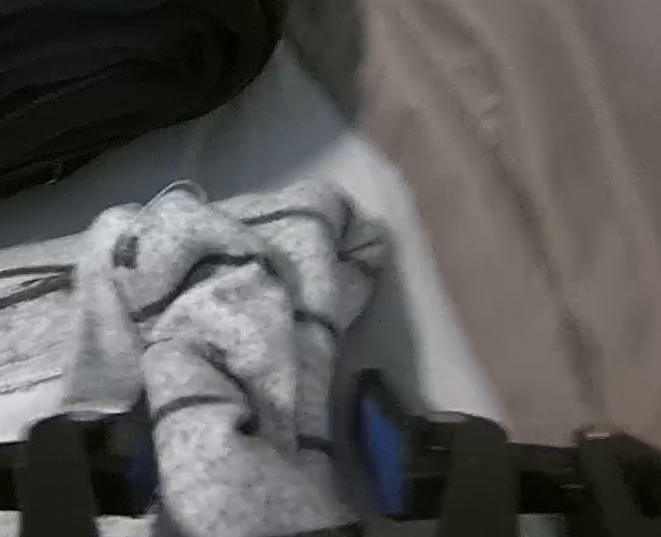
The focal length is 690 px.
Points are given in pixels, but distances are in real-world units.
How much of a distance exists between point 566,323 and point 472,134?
61 millimetres

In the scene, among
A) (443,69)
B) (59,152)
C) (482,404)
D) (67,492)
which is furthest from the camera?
(59,152)

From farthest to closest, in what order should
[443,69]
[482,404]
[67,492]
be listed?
[443,69] > [482,404] > [67,492]

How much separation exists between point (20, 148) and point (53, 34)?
5.0 cm

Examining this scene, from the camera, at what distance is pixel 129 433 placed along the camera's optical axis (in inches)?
3.61

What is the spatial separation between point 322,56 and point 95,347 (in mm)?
137

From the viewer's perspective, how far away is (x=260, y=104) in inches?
9.44

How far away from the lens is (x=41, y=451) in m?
0.081

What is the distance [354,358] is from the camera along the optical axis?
7.27 inches

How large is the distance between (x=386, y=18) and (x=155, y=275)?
130mm

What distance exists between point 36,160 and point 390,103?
0.130 m

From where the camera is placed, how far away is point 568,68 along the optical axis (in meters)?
0.173

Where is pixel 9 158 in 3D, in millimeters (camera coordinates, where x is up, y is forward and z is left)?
(39, 230, 116)

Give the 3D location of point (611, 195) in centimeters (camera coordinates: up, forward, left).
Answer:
(1.6, 15.6, -6.8)

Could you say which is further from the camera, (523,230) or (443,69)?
(443,69)

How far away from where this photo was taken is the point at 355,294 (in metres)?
0.166

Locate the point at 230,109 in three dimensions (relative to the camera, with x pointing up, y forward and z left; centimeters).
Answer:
(5.7, 24.5, 3.6)

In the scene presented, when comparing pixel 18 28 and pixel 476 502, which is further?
pixel 18 28

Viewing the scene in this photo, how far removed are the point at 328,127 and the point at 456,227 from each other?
2.48 inches

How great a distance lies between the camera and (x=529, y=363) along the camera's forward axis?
163 mm

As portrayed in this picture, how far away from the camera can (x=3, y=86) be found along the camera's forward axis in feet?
0.669

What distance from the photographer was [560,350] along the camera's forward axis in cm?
15.8

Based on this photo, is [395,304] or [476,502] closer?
[476,502]
